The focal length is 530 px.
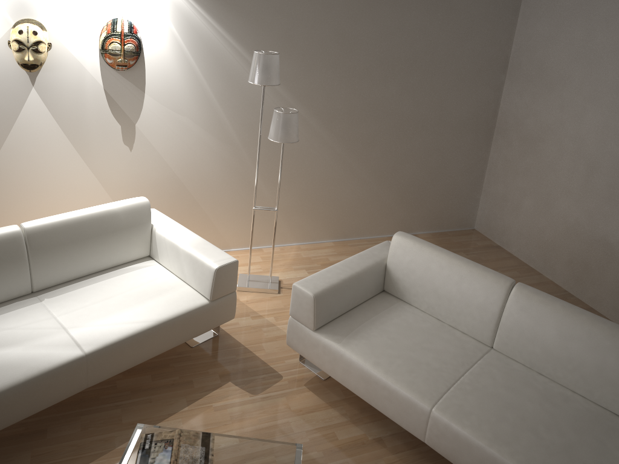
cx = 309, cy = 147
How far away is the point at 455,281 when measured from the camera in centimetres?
286

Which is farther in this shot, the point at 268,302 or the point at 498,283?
the point at 268,302

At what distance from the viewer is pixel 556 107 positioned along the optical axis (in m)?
4.27

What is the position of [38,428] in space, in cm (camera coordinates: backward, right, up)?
(-244, -125, -130)

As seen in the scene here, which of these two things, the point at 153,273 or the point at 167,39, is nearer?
the point at 153,273

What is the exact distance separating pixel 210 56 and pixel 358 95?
124cm

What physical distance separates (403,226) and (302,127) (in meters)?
1.45

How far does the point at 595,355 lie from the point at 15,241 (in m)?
2.85

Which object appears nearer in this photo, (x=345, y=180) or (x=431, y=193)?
(x=345, y=180)

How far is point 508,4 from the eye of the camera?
4.56 metres

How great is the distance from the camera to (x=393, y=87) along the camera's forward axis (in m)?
4.37

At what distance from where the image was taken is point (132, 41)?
345 cm

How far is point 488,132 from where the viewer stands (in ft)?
16.1

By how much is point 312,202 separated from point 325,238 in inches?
15.2

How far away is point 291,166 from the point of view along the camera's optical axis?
424 cm

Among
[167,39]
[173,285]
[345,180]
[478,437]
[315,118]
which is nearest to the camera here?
[478,437]

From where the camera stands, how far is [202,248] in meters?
3.05

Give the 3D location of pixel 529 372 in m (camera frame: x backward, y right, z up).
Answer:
(-2.57, 1.07, -1.10)

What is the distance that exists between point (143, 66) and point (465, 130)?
2832mm

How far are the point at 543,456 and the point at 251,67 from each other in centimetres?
248

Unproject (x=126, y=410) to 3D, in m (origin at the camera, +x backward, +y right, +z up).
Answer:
(-2.60, -0.90, -1.29)

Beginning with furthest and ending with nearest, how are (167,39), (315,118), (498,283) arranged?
(315,118), (167,39), (498,283)

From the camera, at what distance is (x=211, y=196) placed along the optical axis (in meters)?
4.05
